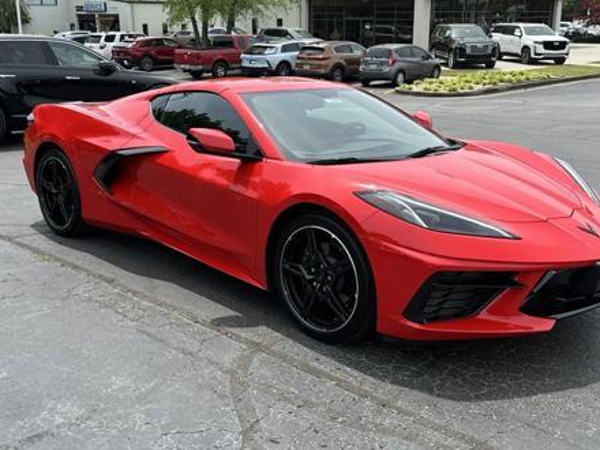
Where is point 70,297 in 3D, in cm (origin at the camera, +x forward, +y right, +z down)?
(422, -143, 45)

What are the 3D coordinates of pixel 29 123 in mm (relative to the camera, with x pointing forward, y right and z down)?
(5732, -2326, -874)

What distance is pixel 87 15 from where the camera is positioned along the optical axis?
61.7 meters

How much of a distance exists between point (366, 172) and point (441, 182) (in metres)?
0.40

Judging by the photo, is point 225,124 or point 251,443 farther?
point 225,124

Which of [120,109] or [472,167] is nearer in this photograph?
[472,167]

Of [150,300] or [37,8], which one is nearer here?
[150,300]

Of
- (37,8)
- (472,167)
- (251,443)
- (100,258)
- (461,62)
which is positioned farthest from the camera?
(37,8)

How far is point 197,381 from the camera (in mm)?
3224

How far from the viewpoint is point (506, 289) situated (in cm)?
311

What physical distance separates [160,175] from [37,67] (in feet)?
21.9

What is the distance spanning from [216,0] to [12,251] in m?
31.7

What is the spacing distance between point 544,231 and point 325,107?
1741 mm

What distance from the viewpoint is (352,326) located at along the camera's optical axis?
342 centimetres

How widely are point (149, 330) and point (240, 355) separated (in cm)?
61

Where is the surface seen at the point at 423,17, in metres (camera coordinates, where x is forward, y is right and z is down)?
(35.01, 6.54, -11.02)

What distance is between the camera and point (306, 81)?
480cm

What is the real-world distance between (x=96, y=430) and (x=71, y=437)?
3.9 inches

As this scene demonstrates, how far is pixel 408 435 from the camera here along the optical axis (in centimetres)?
282

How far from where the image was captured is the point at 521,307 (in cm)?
316

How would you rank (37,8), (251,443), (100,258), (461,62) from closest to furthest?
(251,443) → (100,258) → (461,62) → (37,8)

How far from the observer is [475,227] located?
125 inches

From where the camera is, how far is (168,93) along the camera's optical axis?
15.9 feet
